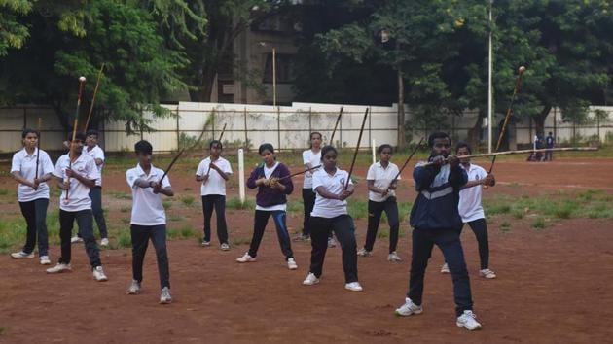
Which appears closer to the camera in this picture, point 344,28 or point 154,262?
point 154,262

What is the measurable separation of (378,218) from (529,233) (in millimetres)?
4220

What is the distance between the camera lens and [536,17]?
4662cm

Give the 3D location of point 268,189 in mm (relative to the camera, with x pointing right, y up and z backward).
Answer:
(-520, -230, -11688)

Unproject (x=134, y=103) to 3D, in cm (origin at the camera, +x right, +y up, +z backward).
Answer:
(-674, 269, -3391)

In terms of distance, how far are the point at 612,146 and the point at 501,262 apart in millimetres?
40847

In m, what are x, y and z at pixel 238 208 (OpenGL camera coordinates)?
(-1.51, -0.82, -19.34)

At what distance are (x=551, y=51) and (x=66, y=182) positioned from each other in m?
41.7

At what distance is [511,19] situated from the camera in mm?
46250

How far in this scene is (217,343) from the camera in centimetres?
736

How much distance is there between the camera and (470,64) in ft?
152

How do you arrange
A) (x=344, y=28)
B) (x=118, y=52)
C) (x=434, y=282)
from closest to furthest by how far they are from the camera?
(x=434, y=282) → (x=118, y=52) → (x=344, y=28)

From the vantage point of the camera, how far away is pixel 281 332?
7.75m

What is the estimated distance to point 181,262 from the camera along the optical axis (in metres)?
12.1

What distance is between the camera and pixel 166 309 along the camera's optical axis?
349 inches

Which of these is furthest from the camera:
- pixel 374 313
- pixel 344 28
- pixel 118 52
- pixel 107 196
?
pixel 344 28

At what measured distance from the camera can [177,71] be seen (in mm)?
42750

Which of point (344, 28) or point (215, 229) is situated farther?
point (344, 28)

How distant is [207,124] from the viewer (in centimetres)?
4066

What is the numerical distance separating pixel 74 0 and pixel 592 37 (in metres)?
29.7

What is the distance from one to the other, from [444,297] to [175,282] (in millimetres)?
3306

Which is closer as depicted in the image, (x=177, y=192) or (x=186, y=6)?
(x=177, y=192)

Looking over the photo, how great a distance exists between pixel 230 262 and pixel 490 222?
22.0ft
